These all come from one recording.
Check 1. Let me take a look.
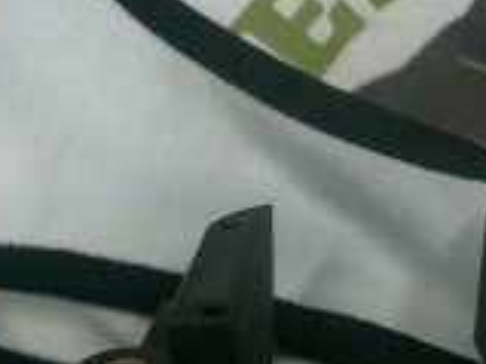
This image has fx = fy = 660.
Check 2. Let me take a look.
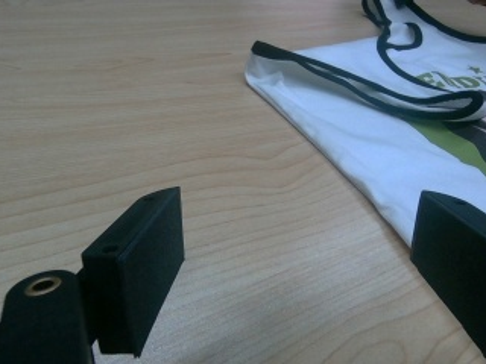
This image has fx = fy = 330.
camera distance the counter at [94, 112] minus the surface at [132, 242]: 15.3 centimetres
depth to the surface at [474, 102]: 21.9 centimetres
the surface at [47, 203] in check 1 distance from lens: 13.2 centimetres
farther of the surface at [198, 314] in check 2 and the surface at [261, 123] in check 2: The surface at [261, 123] in check 2
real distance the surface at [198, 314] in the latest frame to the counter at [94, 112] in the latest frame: 16.0 centimetres
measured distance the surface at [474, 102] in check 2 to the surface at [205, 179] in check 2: 19.4 centimetres
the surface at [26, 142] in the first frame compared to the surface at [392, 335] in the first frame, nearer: The surface at [392, 335] in the first frame
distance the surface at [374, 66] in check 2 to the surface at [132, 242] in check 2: 30.2 centimetres
